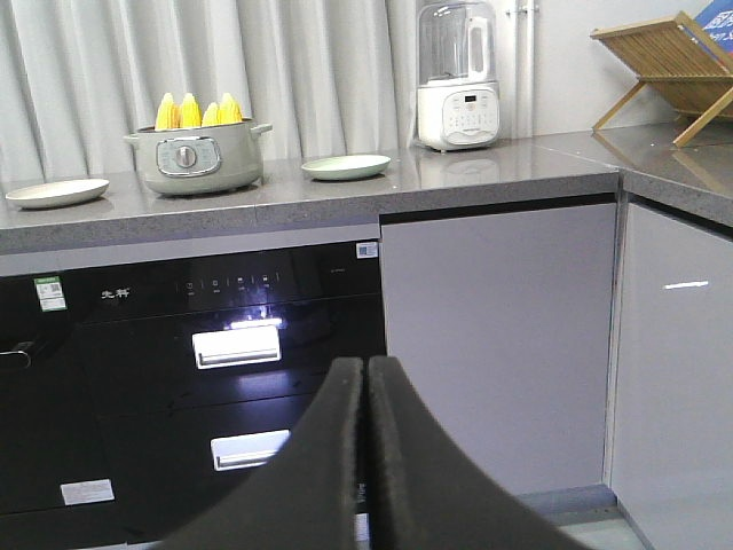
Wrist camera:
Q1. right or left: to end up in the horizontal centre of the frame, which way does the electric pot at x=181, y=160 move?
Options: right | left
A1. right

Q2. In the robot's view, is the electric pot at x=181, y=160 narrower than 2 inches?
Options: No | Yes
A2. No

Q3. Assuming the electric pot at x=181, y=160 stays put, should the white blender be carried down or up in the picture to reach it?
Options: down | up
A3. down

